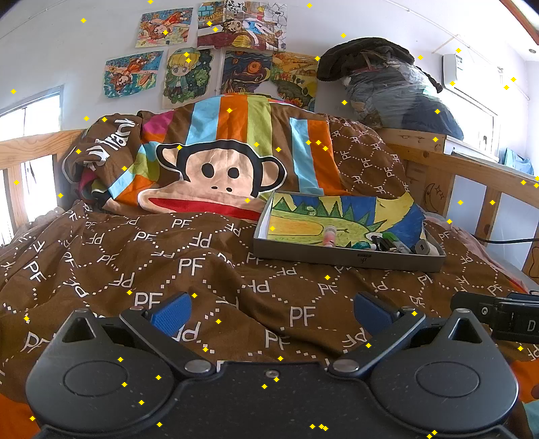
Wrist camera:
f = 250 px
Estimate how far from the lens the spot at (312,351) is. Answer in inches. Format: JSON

{"value_in": 9.4}

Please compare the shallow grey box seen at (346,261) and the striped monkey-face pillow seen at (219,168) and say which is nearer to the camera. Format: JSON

{"value": "shallow grey box"}

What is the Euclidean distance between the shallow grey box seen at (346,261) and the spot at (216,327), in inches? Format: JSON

{"value_in": 9.9}

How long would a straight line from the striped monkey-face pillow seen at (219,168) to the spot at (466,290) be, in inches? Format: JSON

{"value_in": 24.2}

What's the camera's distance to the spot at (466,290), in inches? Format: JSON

{"value_in": 13.1}

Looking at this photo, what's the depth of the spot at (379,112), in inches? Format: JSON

{"value_in": 39.4}

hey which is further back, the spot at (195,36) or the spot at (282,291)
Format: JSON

{"value": "spot at (195,36)"}

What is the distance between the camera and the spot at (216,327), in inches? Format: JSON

{"value_in": 9.7}

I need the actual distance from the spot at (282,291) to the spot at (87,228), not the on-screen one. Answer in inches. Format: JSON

{"value_in": 14.8}

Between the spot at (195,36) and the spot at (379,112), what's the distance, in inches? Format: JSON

{"value_in": 42.1}

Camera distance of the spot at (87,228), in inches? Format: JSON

{"value_in": 15.1}

